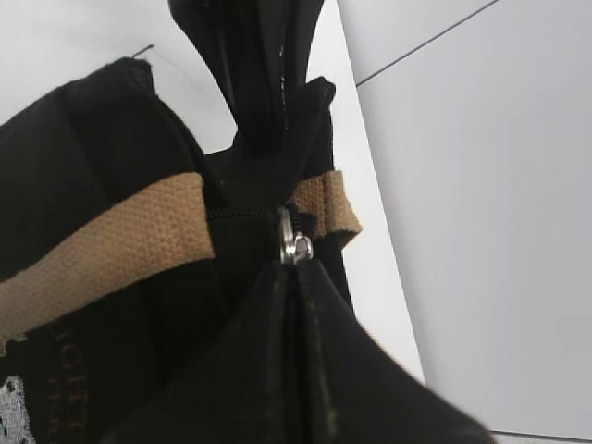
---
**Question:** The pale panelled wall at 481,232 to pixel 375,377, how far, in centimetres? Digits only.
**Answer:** 38.8

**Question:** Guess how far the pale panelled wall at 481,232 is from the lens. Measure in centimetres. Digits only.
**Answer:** 42.4

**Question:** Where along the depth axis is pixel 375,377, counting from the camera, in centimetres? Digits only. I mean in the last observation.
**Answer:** 7.0

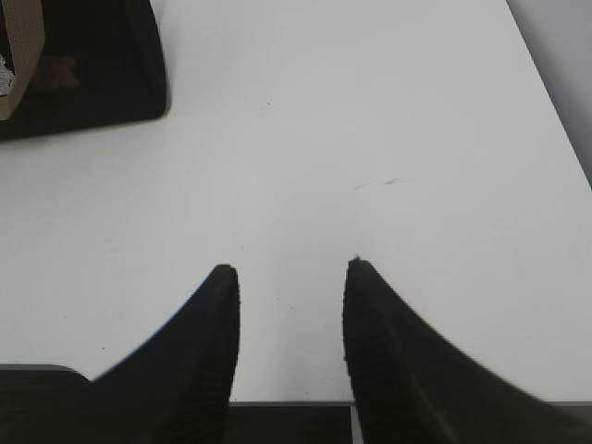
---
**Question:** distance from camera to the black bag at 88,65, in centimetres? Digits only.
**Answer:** 32.9

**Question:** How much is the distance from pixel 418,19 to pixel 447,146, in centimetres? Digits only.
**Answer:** 20.5

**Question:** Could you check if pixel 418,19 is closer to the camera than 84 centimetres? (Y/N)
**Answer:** Y

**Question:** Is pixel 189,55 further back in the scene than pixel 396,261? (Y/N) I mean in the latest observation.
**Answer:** Y

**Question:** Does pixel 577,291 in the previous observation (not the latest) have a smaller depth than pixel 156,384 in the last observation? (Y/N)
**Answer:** N

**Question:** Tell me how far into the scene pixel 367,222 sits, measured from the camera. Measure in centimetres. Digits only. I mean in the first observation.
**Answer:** 46.2

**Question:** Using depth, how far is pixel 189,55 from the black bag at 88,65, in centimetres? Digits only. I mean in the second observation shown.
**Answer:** 19.4

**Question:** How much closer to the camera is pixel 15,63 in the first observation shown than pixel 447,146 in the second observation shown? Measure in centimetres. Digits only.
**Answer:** 15.2

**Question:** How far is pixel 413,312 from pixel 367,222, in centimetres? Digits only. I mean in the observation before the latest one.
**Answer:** 10.8

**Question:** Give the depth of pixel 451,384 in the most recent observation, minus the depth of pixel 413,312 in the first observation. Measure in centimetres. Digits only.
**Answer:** -40.9

